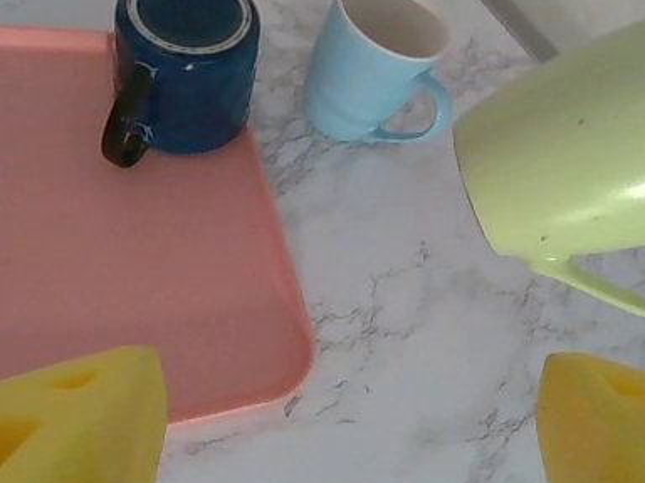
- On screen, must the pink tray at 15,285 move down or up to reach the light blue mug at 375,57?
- Up.
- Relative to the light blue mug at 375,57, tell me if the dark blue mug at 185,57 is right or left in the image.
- Left.
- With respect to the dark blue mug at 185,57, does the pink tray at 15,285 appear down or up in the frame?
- Down.
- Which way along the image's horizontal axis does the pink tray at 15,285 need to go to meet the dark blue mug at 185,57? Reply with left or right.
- Right.
